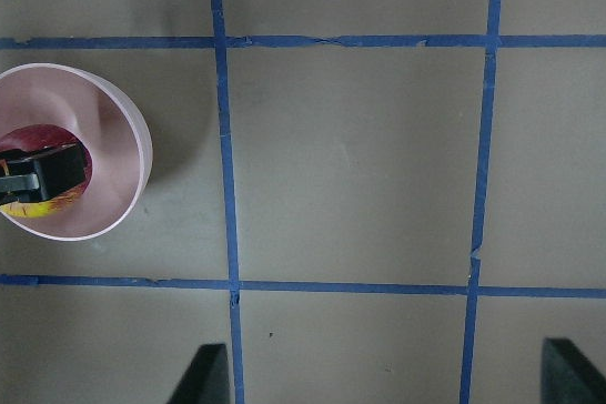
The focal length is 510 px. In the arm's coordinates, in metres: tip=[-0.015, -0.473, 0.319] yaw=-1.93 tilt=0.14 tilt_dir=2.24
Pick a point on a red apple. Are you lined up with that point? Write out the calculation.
Red apple: at (36, 137)
Going straight down, the gripper lands at: (381, 158)
Gap right in the image ≈ -0.276 m
Gap up in the image ≈ 0.034 m
Image right, in the arm's axes = (cos(yaw), sin(yaw)) = (cos(-1.93), sin(-1.93)) = (-0.352, -0.936)
Image up, in the arm's axes = (-sin(yaw), cos(yaw)) = (0.936, -0.352)
Move = gap right * image right + gap up * image up = -0.276 * (-0.352, -0.936) + 0.034 * (0.936, -0.352) = (0.129, 0.246) m
New position = tip + move = (-0.015, -0.473) + (0.129, 0.246) = (0.114, -0.227) m
Distance to move = sqrt(0.129^2 + 0.246^2) = 0.278 m
Lined up (within 0.02 m)? 0.278 >= 0.02, so no
